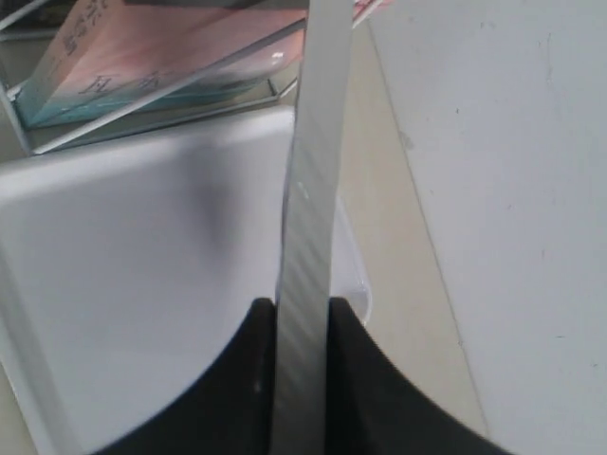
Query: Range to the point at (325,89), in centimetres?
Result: 10.5 cm
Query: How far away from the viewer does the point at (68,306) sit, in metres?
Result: 0.258 m
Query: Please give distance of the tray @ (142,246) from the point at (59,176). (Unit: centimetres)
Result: 6.2 cm
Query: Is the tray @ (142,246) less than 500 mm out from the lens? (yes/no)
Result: yes
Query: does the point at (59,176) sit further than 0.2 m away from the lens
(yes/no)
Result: yes
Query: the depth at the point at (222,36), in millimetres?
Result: 209 mm
